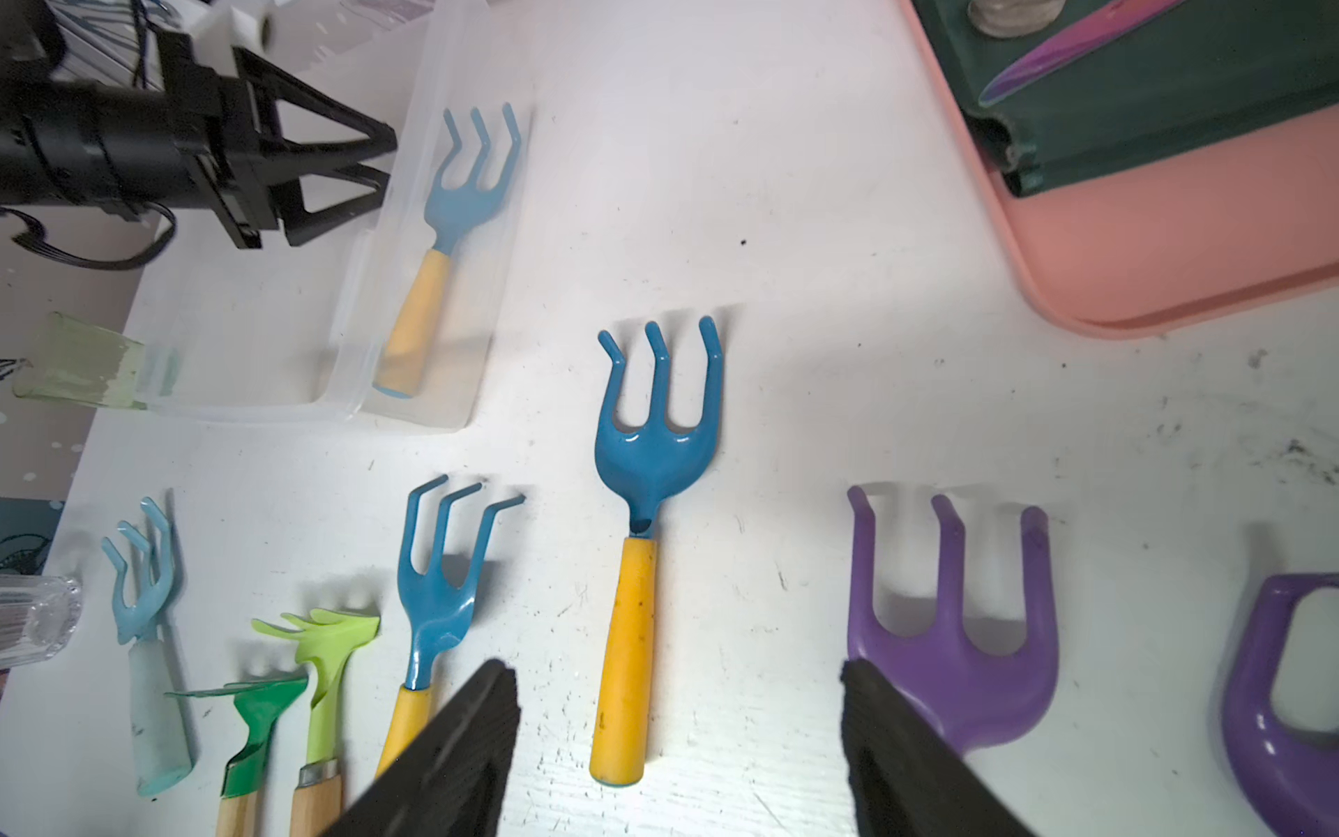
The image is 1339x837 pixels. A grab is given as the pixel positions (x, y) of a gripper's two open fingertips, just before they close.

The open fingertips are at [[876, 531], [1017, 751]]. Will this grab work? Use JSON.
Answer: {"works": false, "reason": "finger_hits_object"}

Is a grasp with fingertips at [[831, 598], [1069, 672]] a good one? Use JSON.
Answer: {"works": true}

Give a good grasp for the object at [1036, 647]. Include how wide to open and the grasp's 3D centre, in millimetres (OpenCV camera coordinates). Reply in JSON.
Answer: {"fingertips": [[836, 555], [1068, 663]], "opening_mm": 90, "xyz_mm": [116, 75, 199]}

